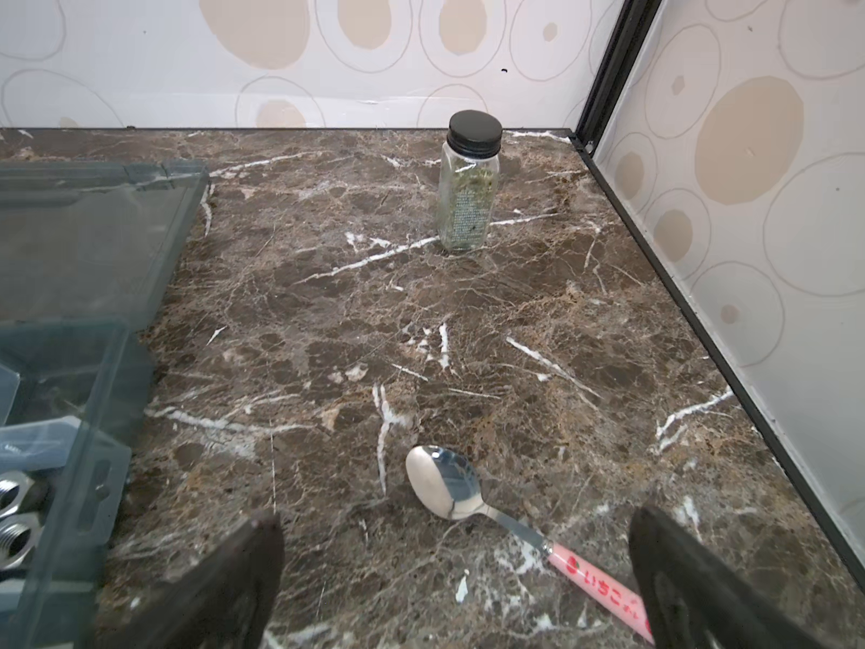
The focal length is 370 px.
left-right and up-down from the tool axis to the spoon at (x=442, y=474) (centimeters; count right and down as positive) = -0.8, 9.3
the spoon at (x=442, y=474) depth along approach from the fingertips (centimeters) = 10.0
